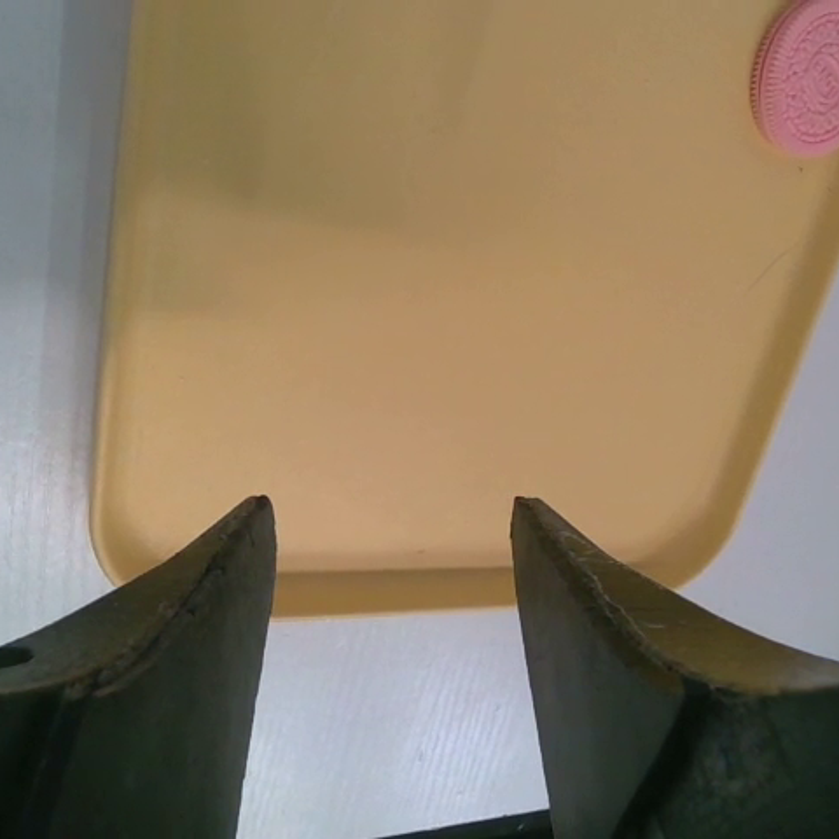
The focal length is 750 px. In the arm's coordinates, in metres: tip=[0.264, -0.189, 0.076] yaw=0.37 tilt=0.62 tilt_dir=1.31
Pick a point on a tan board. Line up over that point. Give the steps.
Tan board: pixel (476, 245)
Spot straight below the gripper: (299, 399)
Error right in the picture ≈ 0.053 m
Error up in the picture ≈ 0.039 m
Picture right, in the arm's axes = (cos(yaw), sin(yaw)) = (cos(0.37), sin(0.37)) = (0.932, 0.362)
Picture up, in the arm's axes = (-sin(yaw), cos(yaw)) = (-0.362, 0.932)
Move = error right × picture right + error up × picture up = 0.053 × (0.932, 0.362) + 0.039 × (-0.362, 0.932) = (0.035, 0.056) m
Target = tip + move = (0.264, -0.189) + (0.035, 0.056) = (0.299, -0.133) m
Length of the move = √(0.035² + 0.056²) = 0.066 m
Lined up to begin with (within 0.02 m)? 0.066 ≥ 0.02, so no
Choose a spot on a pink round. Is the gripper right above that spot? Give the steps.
Pink round: pixel (820, 53)
Spot straight below the gripper: (299, 399)
Error right in the picture ≈ 0.162 m
Error up in the picture ≈ 0.089 m
Picture right, in the arm's axes = (cos(yaw), sin(yaw)) = (cos(0.37), sin(0.37)) = (0.932, 0.362)
Picture up, in the arm's axes = (-sin(yaw), cos(yaw)) = (-0.362, 0.932)
Move = error right × picture right + error up × picture up = 0.162 × (0.932, 0.362) + 0.089 × (-0.362, 0.932) = (0.119, 0.142) m
Target = tip + move = (0.264, -0.189) + (0.119, 0.142) = (0.383, -0.047) m
Length of the move = √(0.119² + 0.142²) = 0.185 m
Lined up (within 0.02 m)? 0.185 ≥ 0.02, so no
